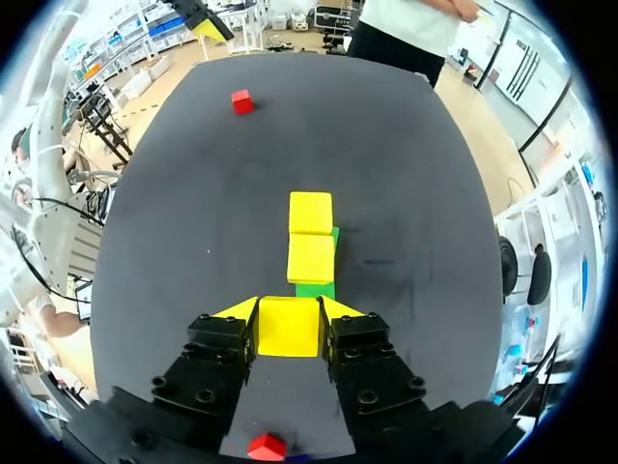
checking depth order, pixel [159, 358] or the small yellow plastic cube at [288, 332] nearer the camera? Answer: the small yellow plastic cube at [288, 332]
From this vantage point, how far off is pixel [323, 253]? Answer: about 133 millimeters
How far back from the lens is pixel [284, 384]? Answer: about 170 millimeters
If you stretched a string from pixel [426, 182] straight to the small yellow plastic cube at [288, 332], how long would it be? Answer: about 286 millimeters
